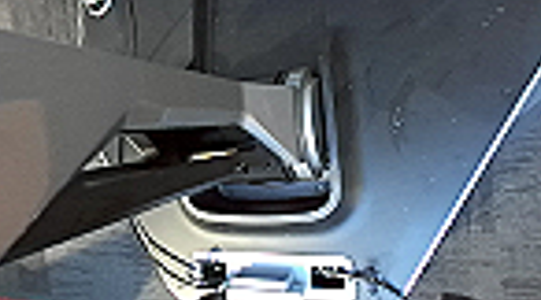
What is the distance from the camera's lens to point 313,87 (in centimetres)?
33.8

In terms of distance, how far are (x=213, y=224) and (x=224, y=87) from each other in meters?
0.265

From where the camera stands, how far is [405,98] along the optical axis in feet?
1.194

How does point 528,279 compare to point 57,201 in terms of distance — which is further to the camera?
point 528,279

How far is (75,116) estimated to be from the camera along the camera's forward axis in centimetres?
12.2

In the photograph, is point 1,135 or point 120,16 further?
point 120,16

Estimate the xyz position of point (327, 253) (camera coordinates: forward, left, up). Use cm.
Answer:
(39.1, -7.0, -12.6)

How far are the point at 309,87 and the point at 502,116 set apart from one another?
0.203 m

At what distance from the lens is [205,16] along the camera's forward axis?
49.2 centimetres

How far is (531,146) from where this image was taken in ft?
1.863

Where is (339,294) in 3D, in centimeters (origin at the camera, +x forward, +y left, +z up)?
(38.1, -8.2, -17.2)

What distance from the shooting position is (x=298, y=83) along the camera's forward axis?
0.327 metres

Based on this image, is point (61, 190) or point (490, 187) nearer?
point (61, 190)

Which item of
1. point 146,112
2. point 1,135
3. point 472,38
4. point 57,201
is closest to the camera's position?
point 1,135

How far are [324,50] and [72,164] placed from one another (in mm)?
338

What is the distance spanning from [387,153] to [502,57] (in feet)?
0.499

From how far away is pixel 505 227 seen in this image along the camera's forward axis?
0.596 metres

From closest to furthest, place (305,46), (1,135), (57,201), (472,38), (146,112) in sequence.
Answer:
(1,135) < (57,201) < (146,112) < (472,38) < (305,46)

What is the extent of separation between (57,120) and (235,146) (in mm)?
173

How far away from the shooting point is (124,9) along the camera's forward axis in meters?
0.519

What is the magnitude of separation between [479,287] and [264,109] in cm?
61.7

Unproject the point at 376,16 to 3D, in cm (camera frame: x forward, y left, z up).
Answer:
(37.8, -12.5, 15.7)

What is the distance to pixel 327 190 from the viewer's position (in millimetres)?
427
